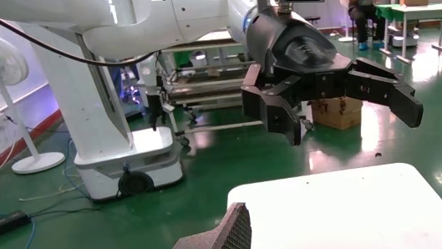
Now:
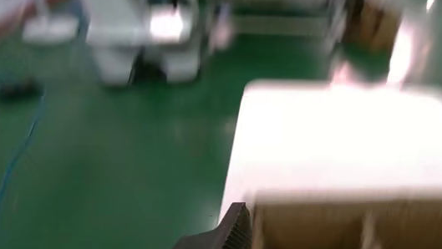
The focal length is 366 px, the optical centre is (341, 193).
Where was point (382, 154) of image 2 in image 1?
[364, 229]
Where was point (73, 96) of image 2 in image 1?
[63, 218]
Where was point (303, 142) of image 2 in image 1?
[291, 230]
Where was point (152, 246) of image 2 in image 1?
out of view
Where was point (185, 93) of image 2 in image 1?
[172, 197]
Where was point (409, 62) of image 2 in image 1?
[378, 139]
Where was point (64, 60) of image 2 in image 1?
[53, 185]
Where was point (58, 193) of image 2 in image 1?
out of view
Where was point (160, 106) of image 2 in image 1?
[149, 214]
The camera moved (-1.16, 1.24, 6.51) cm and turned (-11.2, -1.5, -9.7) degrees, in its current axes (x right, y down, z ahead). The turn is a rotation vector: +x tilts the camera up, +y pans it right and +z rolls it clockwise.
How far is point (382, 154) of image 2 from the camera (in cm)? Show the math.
Same point in image 1: (364, 229)
Lens distortion: small
With the camera's turn undone = (364, 229) rotated by (11.2, 1.5, 9.7) degrees = (373, 162)
Parallax in x = 373 − 382 = -9 px, too small to triangulate
Estimated depth ≈ 81.4 cm
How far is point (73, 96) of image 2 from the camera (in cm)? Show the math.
Same point in image 1: (63, 218)
Lens distortion: small
With the camera's turn undone = (63, 218) rotated by (11.2, 1.5, 9.7) degrees = (79, 100)
Parallax in x = 79 − 73 = 6 px, too small to triangulate
Estimated depth ≈ 197.8 cm
